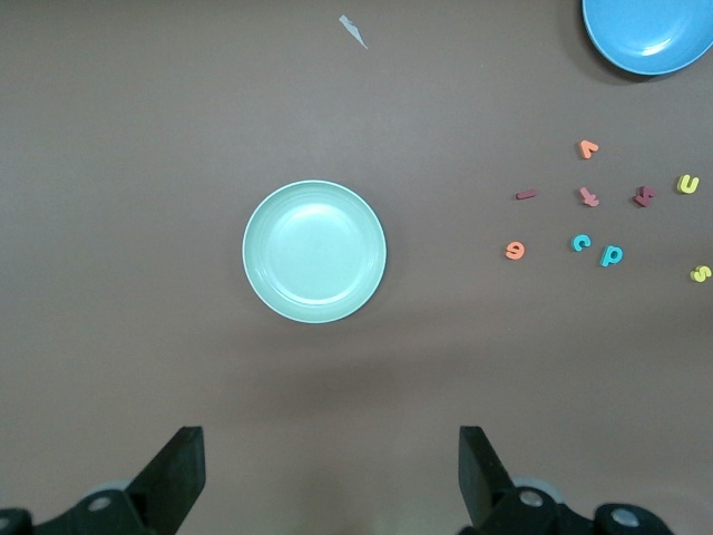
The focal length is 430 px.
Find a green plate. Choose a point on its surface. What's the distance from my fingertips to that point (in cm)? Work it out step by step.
Where the fingertips would meet: pixel (332, 435), depth ≈ 16.4 cm
Green plate: pixel (314, 252), depth ≈ 61.2 cm
Ahead = object depth - fingertip depth = 61.2 - 16.4 = 44.8 cm
Right of the fingertips ≈ -5.4 cm
Down from the fingertips ≈ -9.1 cm
Total distance = √(ahead² + right² + down²) = √(44.8² + (-5.4)² + (-9.1)²) = 46.0 cm
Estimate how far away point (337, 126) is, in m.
0.596
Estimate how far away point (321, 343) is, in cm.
63.7
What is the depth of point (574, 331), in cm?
64.4
